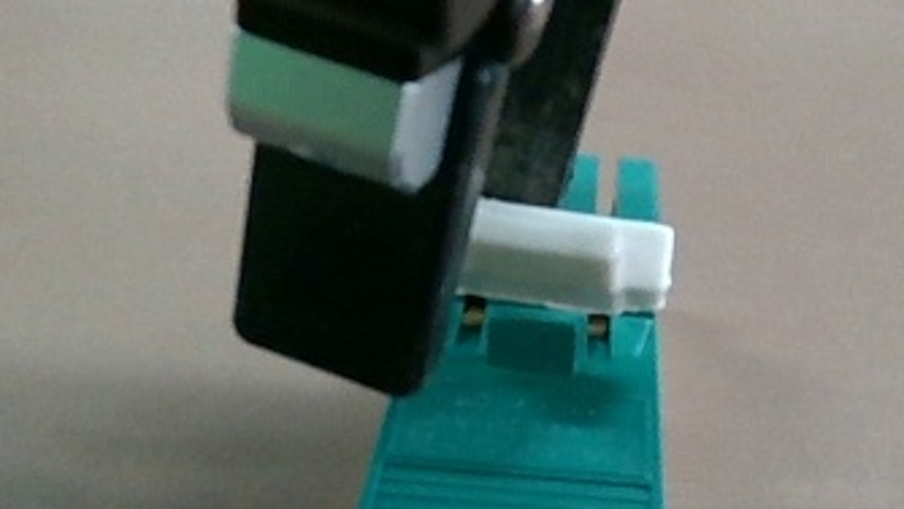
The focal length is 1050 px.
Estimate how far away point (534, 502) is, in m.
0.15
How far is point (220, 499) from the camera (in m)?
0.18
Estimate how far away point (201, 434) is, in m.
0.20
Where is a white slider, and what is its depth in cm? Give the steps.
Pixel: (591, 263)
Edges: (561, 308), (575, 212)
Apparent span = √((575 - 561)² + (308 - 212)²) = 97 px
Real span ≈ 1.4 cm
Distance = focal length · real span / apparent span = 1050 · 1.4 / 97 = 15.2 cm
